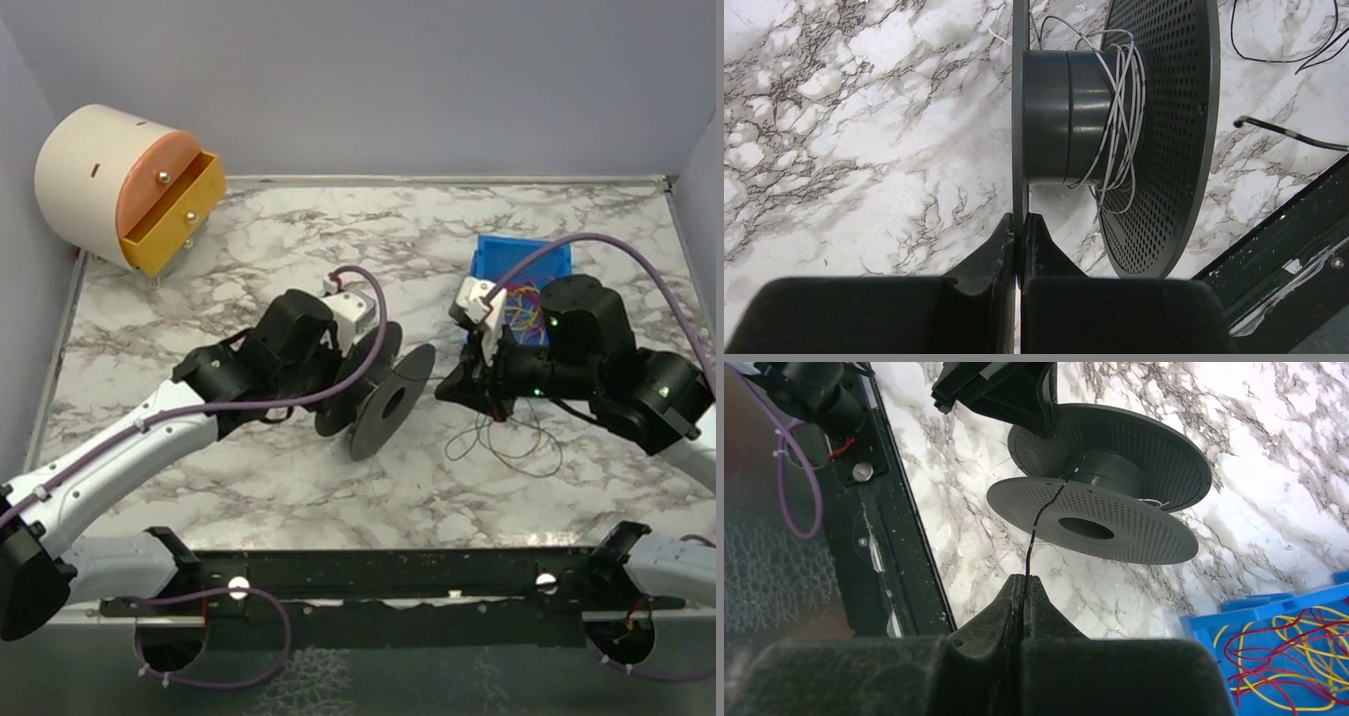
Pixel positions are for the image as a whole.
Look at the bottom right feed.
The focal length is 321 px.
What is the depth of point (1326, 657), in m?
0.353
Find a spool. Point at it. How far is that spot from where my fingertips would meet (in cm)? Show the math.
Where the fingertips would meet: pixel (1027, 581), depth ≈ 14.9 cm
Spool: pixel (1107, 521), depth ≈ 26.1 cm
Ahead = object depth − fingertip depth = 26.1 − 14.9 = 11.2 cm
Right of the fingertips ≈ 6.2 cm
Down from the fingertips ≈ -3.5 cm
Straight-line distance = √(ahead² + right² + down²) = √(11.2² + 6.2² + (-3.5)²) = 13.3 cm
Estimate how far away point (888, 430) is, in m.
0.473
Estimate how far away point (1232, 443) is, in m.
0.421
